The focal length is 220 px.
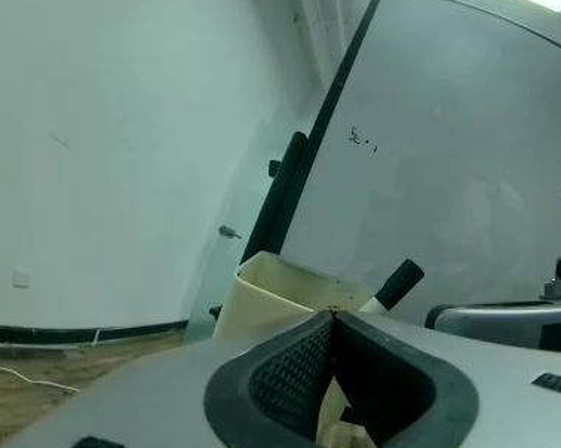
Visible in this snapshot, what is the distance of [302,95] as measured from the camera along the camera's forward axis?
2.59 meters

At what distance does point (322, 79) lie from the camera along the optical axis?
8.020ft

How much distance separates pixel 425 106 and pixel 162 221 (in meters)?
1.85

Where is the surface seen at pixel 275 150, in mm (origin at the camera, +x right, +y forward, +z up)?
(-79, 2564, 858)

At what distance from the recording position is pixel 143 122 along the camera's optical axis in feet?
4.26

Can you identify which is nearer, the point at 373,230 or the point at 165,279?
the point at 373,230

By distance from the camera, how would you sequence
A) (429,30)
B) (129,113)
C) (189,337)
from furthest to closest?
(189,337), (129,113), (429,30)

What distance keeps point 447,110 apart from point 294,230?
0.994 ft

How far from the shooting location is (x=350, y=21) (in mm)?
1874

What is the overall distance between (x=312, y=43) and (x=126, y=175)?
7.379ft

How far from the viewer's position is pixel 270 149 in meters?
2.49

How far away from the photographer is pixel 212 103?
1.68 m

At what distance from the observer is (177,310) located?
2.17 metres

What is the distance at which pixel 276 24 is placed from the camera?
180.5 cm

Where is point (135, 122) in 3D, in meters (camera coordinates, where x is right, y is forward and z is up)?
(-0.930, 1.259, 0.604)

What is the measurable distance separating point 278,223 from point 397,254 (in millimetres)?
151

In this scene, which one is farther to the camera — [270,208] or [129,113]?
[129,113]

